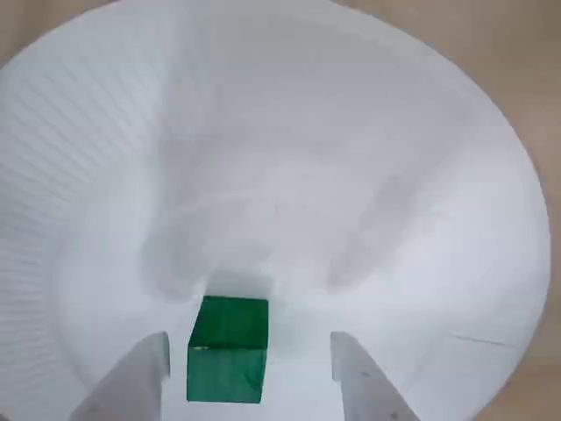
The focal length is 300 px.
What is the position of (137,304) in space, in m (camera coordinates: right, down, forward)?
(-0.037, 0.023, 0.095)

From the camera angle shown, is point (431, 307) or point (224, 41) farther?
point (431, 307)

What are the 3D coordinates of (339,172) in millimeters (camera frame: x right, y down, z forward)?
(23, -16, 84)

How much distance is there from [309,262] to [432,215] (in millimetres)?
38

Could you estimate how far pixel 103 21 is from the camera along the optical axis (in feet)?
0.204

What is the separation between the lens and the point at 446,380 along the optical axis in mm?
103

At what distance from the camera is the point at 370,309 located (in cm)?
9.9

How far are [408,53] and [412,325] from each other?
0.080m

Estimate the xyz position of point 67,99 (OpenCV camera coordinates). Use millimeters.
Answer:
(-43, -29, 69)

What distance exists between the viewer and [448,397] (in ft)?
0.341

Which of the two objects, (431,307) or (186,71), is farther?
(431,307)

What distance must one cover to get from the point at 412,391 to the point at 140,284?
0.321ft

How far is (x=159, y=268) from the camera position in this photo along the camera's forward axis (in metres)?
0.091

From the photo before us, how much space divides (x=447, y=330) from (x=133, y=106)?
0.372 ft

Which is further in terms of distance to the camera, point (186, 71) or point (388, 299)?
point (388, 299)

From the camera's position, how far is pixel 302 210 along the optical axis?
0.087 m

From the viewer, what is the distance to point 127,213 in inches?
3.29

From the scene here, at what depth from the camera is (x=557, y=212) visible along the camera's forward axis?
0.097m

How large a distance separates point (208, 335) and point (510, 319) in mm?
94

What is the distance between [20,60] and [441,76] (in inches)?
3.76

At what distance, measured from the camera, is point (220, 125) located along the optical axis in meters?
0.077
